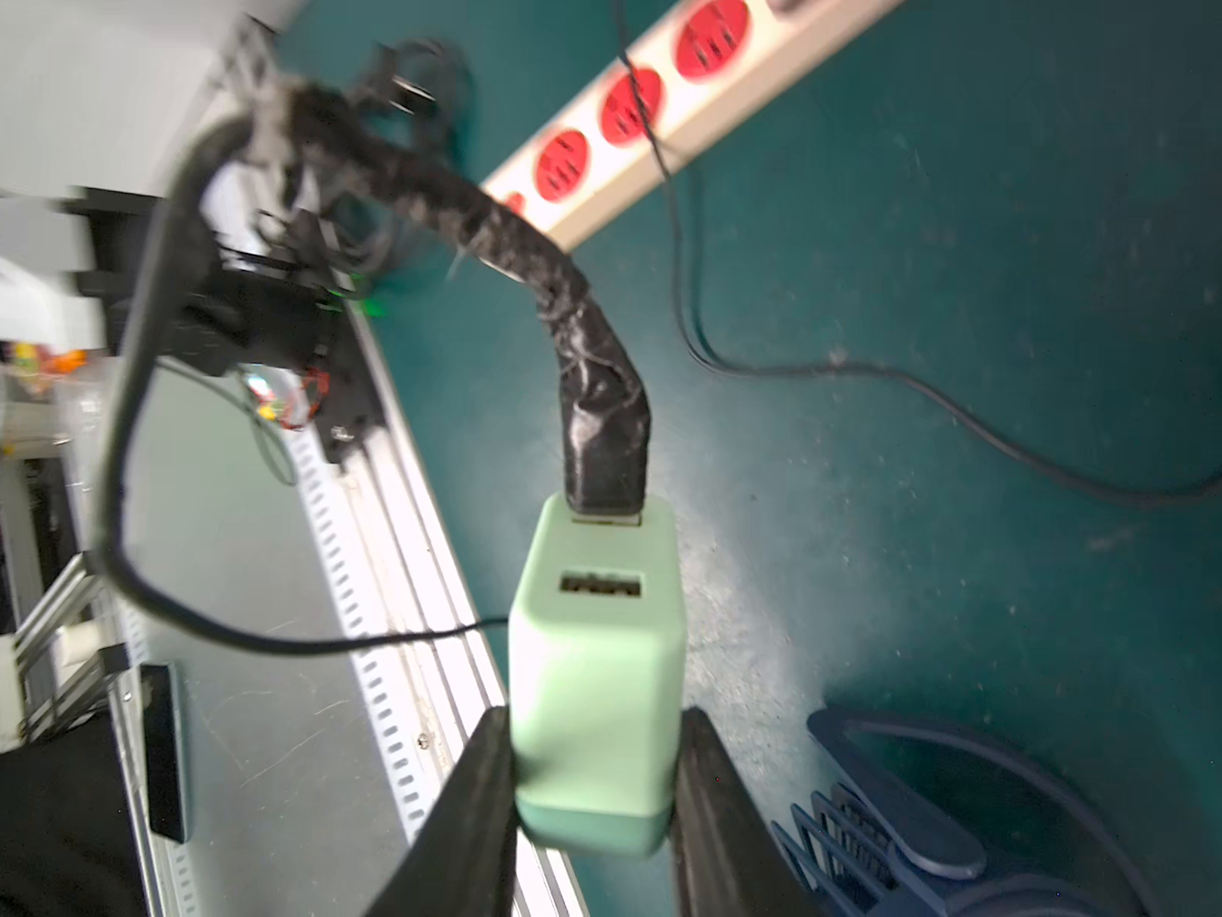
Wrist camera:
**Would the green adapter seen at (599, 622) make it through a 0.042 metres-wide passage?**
yep

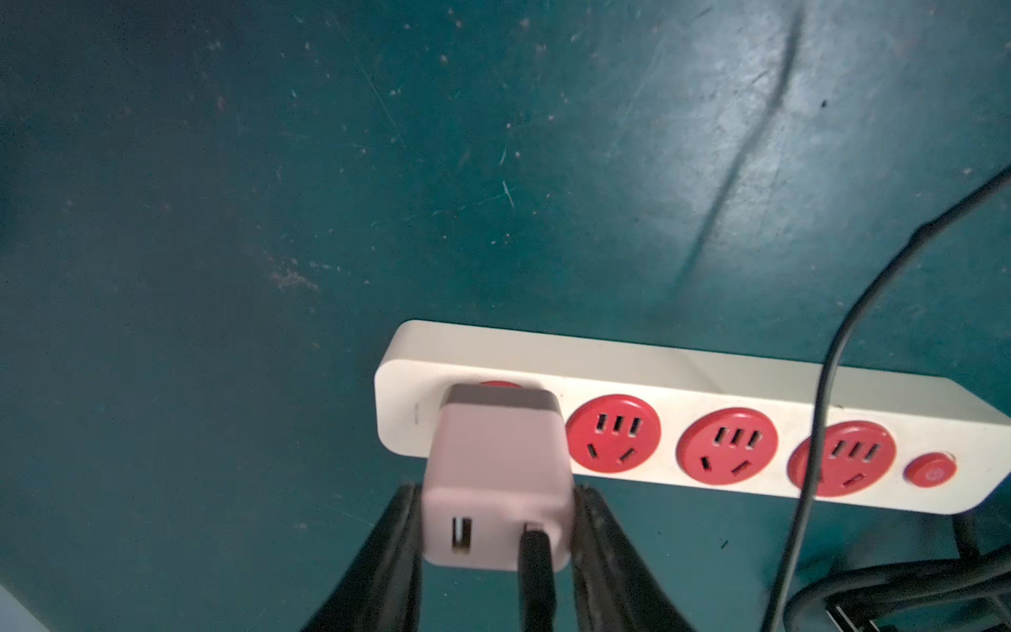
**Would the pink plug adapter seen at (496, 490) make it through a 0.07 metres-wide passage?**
yep

